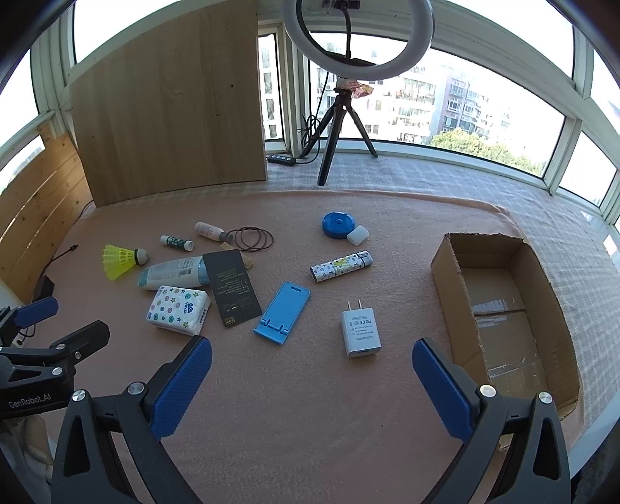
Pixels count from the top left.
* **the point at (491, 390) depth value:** 6 centimeters
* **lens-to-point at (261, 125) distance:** 38 centimeters
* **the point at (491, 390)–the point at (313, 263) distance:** 27 centimeters
